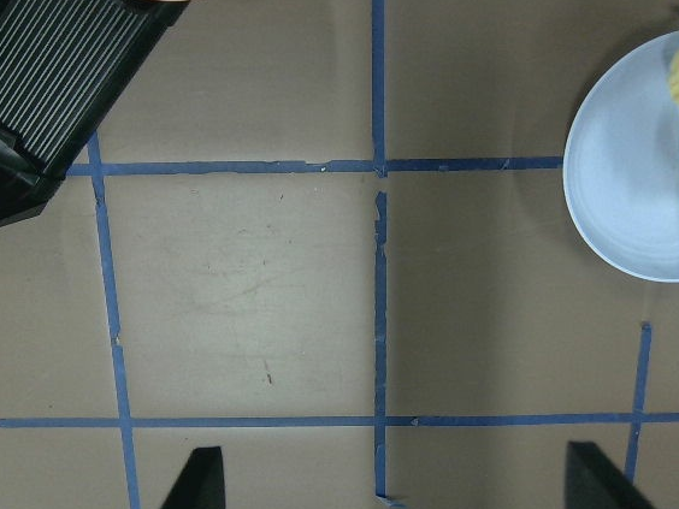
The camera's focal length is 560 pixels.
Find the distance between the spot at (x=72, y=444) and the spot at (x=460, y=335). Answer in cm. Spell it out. Thirty-eight centimetres.
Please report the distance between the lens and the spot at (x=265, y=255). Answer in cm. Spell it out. Forty-nine centimetres.
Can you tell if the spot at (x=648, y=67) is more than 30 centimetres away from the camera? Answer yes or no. Yes.
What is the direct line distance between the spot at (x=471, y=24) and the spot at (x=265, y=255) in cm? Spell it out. Twenty-five centimetres.
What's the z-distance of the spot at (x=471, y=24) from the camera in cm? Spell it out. Forty-four centimetres.
